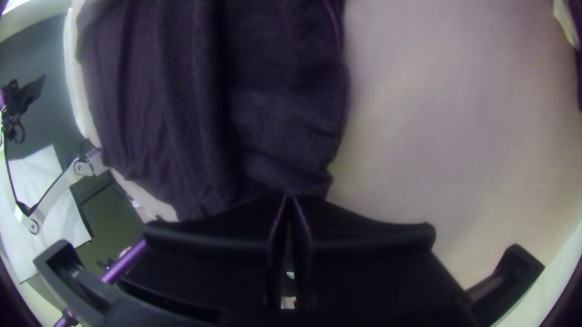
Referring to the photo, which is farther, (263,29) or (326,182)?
(326,182)

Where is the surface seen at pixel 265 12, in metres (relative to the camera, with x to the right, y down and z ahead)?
(-0.012, -0.058, 0.083)

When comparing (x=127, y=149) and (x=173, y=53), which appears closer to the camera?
(x=173, y=53)

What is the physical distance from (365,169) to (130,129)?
0.939 ft

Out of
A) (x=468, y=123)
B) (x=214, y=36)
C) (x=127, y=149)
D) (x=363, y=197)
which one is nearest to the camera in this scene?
(x=468, y=123)

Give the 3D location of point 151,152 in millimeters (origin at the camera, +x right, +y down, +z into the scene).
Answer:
(-168, 17, 209)

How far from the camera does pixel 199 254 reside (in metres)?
0.04

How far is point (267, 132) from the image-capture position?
4.08 inches

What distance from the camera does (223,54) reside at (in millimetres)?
102

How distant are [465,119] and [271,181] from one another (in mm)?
107

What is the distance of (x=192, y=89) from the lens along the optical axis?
128 mm

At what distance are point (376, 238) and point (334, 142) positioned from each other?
0.06 metres

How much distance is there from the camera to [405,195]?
0.10 meters

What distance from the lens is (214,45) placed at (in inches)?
3.76

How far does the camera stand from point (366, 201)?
0.382 ft

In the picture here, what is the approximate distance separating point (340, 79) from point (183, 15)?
0.11 metres

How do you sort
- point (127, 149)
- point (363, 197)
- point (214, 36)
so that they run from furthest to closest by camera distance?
point (127, 149)
point (363, 197)
point (214, 36)

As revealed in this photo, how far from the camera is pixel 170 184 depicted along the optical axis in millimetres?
214

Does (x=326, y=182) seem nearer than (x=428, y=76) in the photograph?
No

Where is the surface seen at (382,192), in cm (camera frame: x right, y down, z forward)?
(5.2, 3.1, 10.9)

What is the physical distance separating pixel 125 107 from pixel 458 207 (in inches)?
13.73

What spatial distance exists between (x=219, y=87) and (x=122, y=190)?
61.7cm

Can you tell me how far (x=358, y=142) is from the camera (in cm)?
10.3
